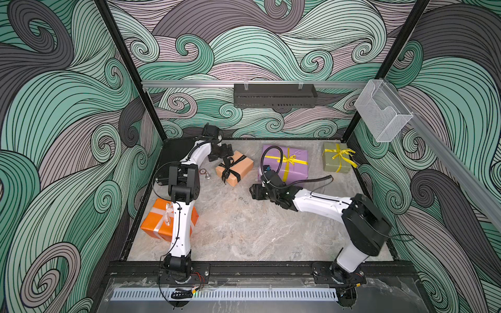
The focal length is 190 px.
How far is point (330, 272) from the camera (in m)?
0.745
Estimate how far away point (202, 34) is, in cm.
82.0
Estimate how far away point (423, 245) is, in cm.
73.4
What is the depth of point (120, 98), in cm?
85.5
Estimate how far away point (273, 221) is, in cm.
88.9
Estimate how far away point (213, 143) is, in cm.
82.3
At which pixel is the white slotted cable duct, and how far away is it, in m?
(142, 294), 0.710 m
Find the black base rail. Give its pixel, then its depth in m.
(117, 272), 0.759 m
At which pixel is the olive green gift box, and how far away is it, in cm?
(336, 156), 105.6 cm
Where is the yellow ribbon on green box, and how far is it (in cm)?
(341, 154), 106.2 cm
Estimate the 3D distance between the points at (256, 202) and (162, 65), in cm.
81.6
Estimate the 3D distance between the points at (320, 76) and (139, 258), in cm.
118.3
